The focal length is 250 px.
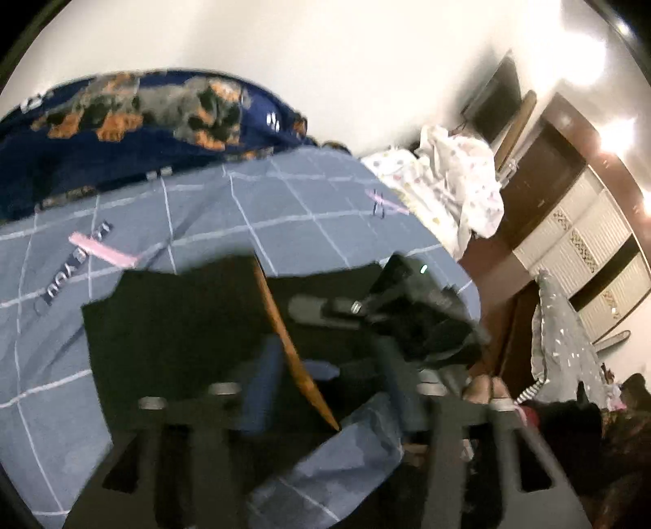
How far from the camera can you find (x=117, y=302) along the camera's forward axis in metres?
0.182

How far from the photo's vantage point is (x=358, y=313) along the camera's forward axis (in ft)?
0.492

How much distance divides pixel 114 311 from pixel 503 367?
175.1 cm

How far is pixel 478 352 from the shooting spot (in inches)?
6.40

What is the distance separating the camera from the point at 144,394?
0.155 metres

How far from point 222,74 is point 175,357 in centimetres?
53.5

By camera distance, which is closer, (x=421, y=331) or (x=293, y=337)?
(x=421, y=331)

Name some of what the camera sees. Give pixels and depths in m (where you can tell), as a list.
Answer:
- dark blue floral quilt (122, 134)
- dark wardrobe (541, 174)
- blue checked bedspread (252, 211): 0.377 m
- black pants (179, 322): 0.212 m

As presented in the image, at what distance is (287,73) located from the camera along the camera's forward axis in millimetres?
486

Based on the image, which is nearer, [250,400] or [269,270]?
[250,400]

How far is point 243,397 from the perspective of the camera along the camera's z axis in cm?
7.6

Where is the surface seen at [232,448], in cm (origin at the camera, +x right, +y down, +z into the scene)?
(-2.6, 4.8, 5.4)

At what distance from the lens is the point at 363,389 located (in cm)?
22.3

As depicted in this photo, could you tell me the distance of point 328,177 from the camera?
0.560 metres

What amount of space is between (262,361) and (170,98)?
0.441 meters

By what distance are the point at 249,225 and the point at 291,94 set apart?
1.523 feet

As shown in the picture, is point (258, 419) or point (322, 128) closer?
point (258, 419)

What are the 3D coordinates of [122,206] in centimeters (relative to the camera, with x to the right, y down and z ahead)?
(-29.9, -10.0, 26.6)
